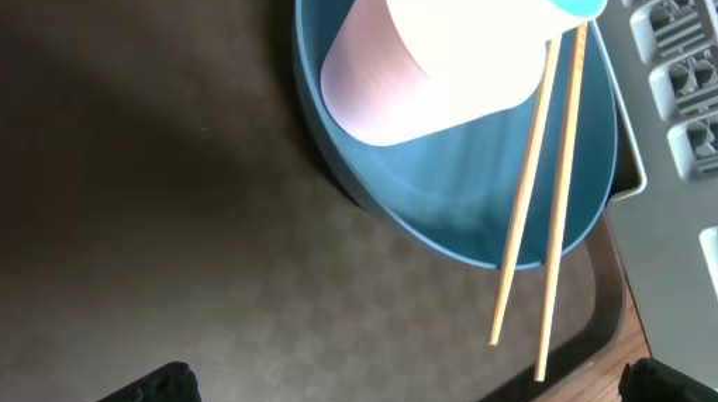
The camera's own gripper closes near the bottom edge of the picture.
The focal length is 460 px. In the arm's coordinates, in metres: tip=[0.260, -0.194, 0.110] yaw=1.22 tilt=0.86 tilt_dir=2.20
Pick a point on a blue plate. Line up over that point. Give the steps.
Blue plate: at (434, 183)
Going straight down, the gripper lands at: (252, 355)
Gap right in the image ~ 0.089 m
Gap up in the image ~ 0.090 m
Image right, in the arm's axes = (cos(yaw), sin(yaw)) = (cos(1.22), sin(1.22)) = (0.344, 0.939)
Image up, in the arm's axes = (-sin(yaw), cos(yaw)) = (-0.939, 0.344)
Move = gap right * image right + gap up * image up = 0.089 * (0.344, 0.939) + 0.090 * (-0.939, 0.344) = (-0.054, 0.115) m
New position = tip + move = (0.260, -0.194) + (-0.054, 0.115) = (0.206, -0.079) m
Distance to move = sqrt((-0.054)**2 + 0.115**2) = 0.127 m
Already lined up (within 0.02 m)? 0.127 >= 0.02, so no
